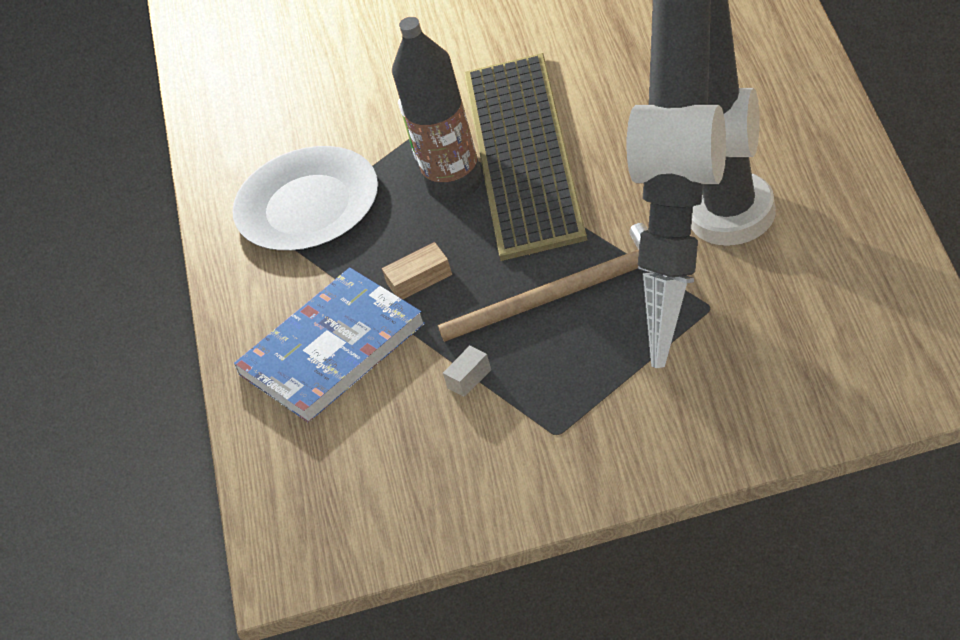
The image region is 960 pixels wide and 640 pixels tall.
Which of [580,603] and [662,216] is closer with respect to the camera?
[662,216]

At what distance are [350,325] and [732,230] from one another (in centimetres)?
56.1

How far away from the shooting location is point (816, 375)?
10.021 ft

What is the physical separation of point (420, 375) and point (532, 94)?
57.3 cm

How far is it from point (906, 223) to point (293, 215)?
3.040ft

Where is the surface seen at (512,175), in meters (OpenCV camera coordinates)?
(0.049, -0.217, 3.427)

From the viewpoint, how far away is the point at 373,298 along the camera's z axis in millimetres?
3290

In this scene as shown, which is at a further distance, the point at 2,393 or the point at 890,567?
the point at 2,393

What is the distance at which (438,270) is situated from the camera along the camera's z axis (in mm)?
3311

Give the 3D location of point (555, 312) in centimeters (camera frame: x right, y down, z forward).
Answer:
(10.7, -1.1, 323.2)

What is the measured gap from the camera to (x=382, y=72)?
145.19 inches

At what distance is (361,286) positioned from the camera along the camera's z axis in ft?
10.867

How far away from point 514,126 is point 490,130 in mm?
38

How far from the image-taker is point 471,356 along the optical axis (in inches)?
124.43

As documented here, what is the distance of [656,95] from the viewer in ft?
9.122

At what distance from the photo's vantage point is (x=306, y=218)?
11.390 ft

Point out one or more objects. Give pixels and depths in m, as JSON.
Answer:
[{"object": "hammer", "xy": [545, 292], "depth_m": 3.231}, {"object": "plate", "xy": [305, 197], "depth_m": 3.506}]

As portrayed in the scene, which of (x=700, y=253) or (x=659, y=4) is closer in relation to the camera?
(x=659, y=4)
